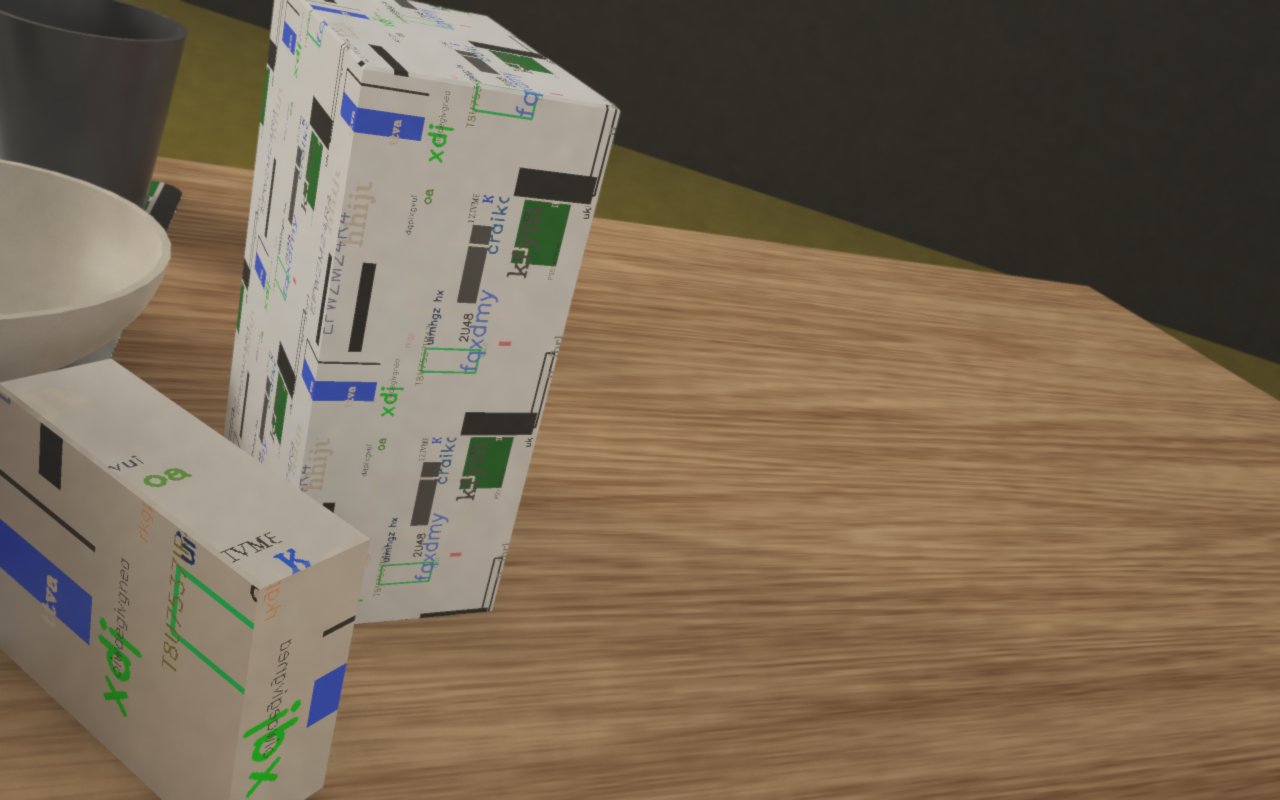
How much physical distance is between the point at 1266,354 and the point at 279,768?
3730mm

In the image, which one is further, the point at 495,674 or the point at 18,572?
the point at 495,674

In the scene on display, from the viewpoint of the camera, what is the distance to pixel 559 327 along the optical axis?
292mm

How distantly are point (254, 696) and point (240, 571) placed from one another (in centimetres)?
2.9

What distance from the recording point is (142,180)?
0.513m

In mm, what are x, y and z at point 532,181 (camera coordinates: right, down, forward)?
(-26, -53, 267)

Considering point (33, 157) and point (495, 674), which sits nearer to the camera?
point (495, 674)

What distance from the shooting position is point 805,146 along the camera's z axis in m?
3.493

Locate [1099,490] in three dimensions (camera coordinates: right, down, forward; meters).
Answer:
(0.226, 0.044, 0.542)

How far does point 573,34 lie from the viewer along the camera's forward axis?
3.545 m

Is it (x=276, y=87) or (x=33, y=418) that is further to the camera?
(x=276, y=87)

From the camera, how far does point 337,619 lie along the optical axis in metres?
0.232

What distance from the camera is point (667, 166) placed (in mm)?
3564

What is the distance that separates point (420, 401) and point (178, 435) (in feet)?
0.203

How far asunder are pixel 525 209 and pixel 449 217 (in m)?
0.019

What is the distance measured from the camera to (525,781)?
27.8cm

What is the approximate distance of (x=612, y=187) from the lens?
10.366 feet
